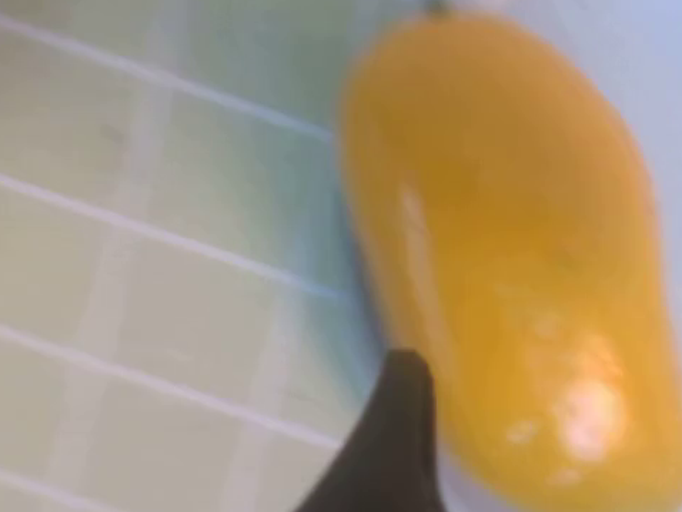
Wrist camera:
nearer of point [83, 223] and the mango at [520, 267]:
the mango at [520, 267]
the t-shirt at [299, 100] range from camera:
t-shirt not visible
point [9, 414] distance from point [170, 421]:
4.8cm
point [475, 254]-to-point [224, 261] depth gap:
6.8cm
